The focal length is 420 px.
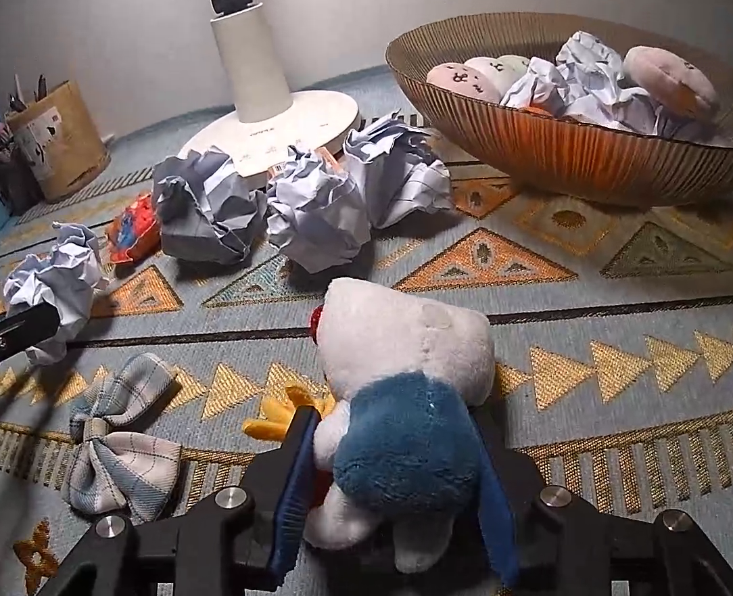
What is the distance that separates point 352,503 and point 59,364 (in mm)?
213

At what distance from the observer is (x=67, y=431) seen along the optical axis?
16.8 cm

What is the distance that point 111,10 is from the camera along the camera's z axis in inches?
12.00

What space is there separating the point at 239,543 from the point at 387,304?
76 millimetres

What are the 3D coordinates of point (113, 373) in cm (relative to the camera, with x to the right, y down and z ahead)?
(-12.3, 3.5, 17.3)

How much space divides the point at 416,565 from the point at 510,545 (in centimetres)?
3.9

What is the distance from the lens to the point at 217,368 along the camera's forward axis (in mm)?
179

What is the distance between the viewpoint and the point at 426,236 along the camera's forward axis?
0.701 ft

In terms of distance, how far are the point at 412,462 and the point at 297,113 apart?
31.0 cm

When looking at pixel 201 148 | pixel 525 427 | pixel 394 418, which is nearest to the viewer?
pixel 394 418

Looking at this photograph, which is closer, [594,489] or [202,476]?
[594,489]

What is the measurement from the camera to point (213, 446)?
0.500 feet

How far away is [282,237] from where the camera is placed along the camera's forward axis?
0.604ft

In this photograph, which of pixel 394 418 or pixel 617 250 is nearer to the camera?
pixel 394 418

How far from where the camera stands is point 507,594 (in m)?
0.10

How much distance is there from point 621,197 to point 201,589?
0.21 m

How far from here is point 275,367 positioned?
17.4 centimetres

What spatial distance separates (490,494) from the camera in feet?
0.27

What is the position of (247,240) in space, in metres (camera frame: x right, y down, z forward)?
(-0.066, -0.032, 0.222)

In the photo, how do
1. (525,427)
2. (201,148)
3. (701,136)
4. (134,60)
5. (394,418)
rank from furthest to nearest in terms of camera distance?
(134,60), (201,148), (701,136), (525,427), (394,418)

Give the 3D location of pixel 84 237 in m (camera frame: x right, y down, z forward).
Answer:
(-0.164, -0.036, 0.201)

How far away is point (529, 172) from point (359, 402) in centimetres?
14.0

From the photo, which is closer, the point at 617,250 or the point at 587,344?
the point at 587,344
